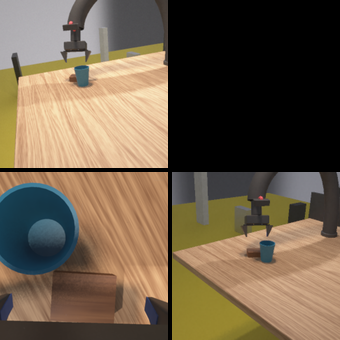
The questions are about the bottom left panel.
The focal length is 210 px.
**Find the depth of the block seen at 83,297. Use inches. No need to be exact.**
That's 8 in.

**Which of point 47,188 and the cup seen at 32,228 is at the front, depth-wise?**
Closer: point 47,188

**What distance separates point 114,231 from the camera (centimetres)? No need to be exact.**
Looks like 23 cm.

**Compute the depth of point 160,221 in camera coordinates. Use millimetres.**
It's roughly 235 mm from the lens.

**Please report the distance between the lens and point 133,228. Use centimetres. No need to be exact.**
Estimated at 23 cm.

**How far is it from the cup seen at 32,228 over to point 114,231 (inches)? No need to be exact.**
Around 3 in, point to point.

